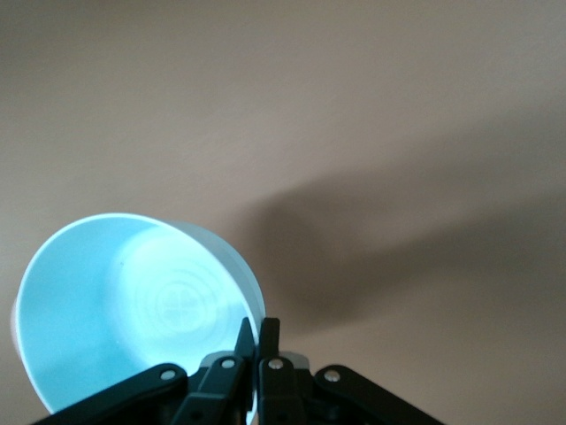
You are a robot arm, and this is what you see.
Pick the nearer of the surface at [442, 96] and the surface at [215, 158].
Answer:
The surface at [442, 96].
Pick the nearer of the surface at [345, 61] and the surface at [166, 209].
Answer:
The surface at [345, 61].
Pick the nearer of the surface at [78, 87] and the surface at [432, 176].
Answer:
The surface at [432, 176].
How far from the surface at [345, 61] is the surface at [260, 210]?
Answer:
~0.133 m.
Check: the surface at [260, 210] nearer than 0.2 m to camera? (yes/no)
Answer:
No.
